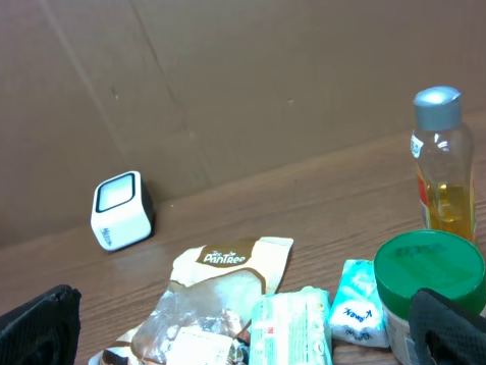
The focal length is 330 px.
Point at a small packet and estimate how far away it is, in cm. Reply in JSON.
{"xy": [358, 312], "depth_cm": 26.3}
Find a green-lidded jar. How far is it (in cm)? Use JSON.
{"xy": [428, 259], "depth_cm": 21.4}
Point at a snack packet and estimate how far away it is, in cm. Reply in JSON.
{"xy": [226, 273], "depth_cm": 37.3}
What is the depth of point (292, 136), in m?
0.607
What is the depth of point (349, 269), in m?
0.303
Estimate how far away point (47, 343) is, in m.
0.081
